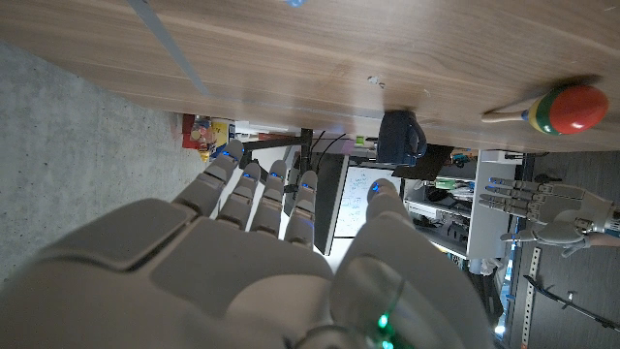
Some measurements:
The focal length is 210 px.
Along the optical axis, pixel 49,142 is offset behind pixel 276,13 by 0.171 m.
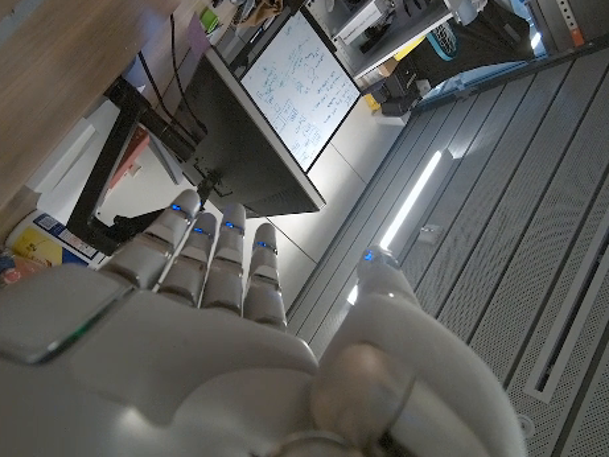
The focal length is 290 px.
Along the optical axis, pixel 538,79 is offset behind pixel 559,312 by 0.937 m.
